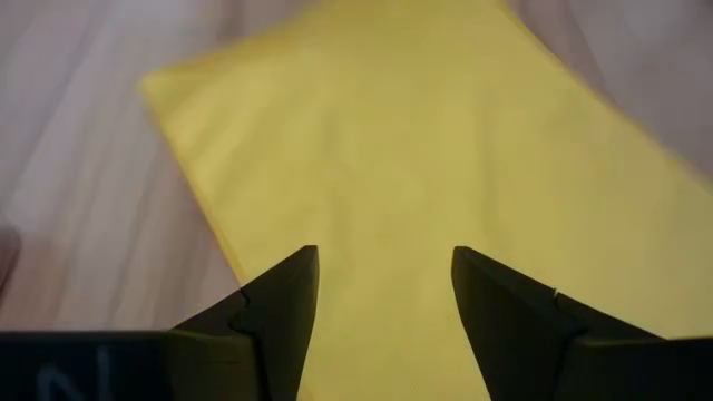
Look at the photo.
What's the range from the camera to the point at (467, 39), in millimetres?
310
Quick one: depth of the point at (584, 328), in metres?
0.061
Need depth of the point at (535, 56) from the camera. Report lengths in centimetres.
30.1
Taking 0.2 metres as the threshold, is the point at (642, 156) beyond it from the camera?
yes
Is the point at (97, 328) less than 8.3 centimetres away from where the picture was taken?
no
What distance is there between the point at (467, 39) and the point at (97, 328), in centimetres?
33.8
